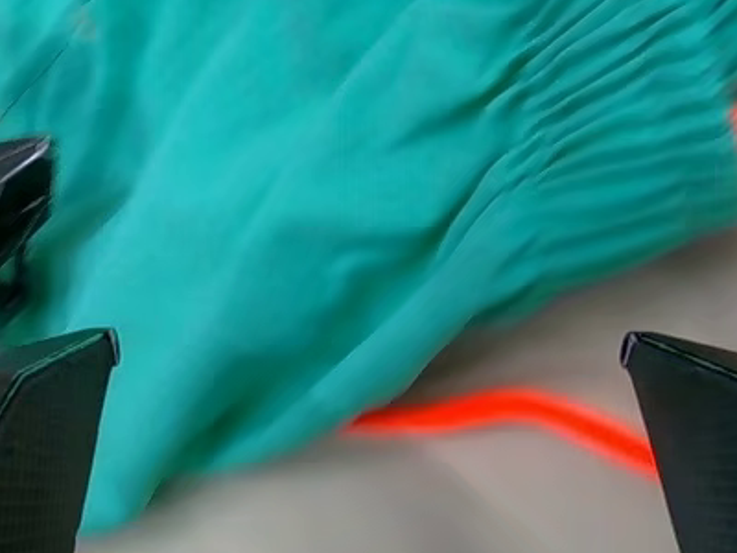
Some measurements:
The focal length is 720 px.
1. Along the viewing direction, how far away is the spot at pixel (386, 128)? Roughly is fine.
0.12 m
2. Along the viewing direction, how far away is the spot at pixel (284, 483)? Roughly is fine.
0.18 m
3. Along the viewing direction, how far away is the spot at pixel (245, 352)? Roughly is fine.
0.15 m
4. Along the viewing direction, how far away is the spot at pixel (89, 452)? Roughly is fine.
0.09 m
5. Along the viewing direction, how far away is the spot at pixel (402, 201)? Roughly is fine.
0.13 m
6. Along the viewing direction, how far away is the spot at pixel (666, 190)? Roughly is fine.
0.10 m
